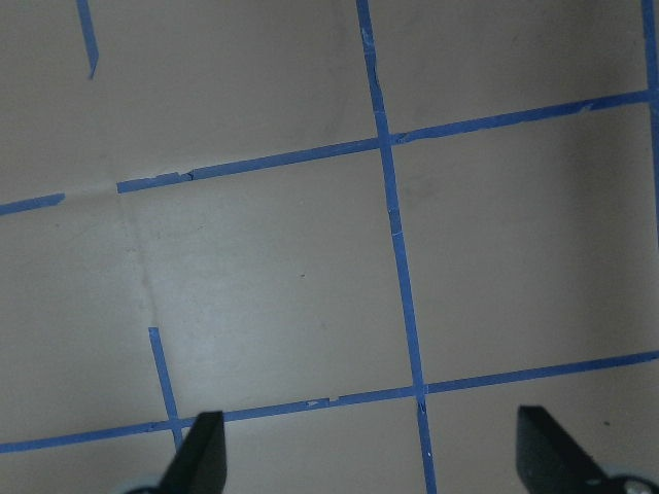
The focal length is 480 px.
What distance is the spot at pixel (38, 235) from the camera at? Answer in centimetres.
45.7 centimeters

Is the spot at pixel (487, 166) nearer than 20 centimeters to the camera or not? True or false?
false

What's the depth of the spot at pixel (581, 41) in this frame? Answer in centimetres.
41.3 centimeters

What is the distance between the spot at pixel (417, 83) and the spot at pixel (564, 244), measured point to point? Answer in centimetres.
20.0 centimeters

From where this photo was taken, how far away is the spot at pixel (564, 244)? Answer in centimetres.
44.2 centimeters

